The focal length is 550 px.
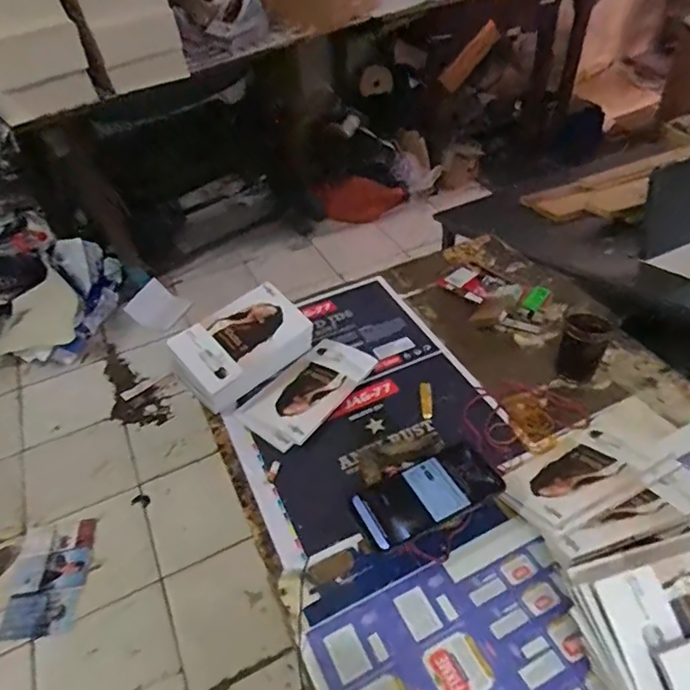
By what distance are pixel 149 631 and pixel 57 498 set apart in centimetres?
49.8

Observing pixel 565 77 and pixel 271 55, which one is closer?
pixel 271 55

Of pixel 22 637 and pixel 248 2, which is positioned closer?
pixel 22 637

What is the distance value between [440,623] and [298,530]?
180 millimetres

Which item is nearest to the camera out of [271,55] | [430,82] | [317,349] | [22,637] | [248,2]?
[317,349]

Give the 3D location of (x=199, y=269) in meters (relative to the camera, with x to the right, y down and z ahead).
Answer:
(-0.623, -0.324, 2.362)

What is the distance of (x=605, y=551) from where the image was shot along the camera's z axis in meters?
0.530

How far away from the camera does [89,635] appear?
1.284 metres

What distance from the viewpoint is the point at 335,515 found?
63.5 centimetres

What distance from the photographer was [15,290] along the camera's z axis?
2.191 metres

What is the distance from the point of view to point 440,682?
1.662ft

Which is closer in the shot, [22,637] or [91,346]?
[22,637]

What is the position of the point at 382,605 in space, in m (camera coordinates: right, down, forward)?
(0.038, 0.264, 0.560)

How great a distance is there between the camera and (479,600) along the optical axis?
557 mm

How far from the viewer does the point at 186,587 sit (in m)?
1.353

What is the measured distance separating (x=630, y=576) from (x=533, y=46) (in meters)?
2.451

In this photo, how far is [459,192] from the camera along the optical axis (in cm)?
242.9

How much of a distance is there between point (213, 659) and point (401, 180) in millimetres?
1930

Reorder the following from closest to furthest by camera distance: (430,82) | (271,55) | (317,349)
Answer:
1. (317,349)
2. (271,55)
3. (430,82)

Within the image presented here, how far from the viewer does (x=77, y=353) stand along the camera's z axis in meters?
2.016

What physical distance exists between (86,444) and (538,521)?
59.81 inches

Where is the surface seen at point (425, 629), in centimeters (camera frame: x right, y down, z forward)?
(7.9, 27.9, 54.2)

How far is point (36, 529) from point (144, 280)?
1.062 metres
